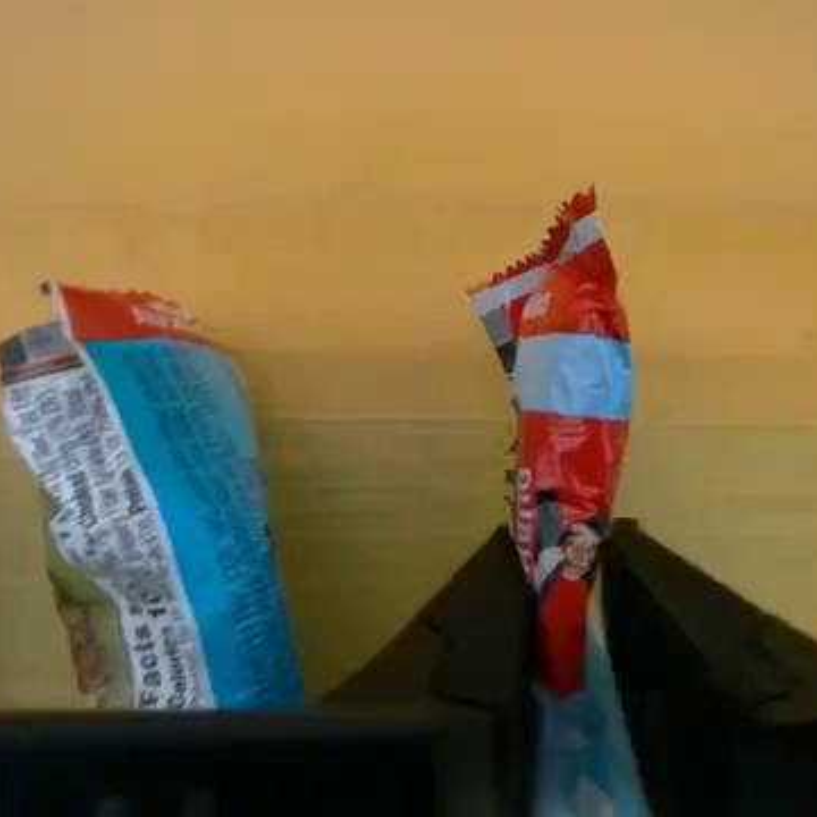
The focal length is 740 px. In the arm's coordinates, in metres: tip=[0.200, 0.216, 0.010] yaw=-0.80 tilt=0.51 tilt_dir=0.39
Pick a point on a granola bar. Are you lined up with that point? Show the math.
Granola bar: pixel (568, 409)
Spot straight below the gripper: (559, 543)
Offset right in the picture ~ -0.005 m
Offset up in the picture ~ 0.018 m
Picture right, in the arm's axes = (cos(yaw), sin(yaw)) = (cos(-0.80), sin(-0.80)) = (0.697, -0.717)
Picture up, in the arm's axes = (-sin(yaw), cos(yaw)) = (0.717, 0.697)
Move = offset right * picture right + offset up * picture up = -0.005 * (0.697, -0.717) + 0.018 * (0.717, 0.697) = (0.009, 0.016) m
Target = tip + move = (0.200, 0.216) + (0.009, 0.016) = (0.209, 0.232) m
Length of the move = sqrt(0.009**2 + 0.016**2) = 0.018 m
Lined up (within 0.02 m)? 0.018 < 0.02, so yes
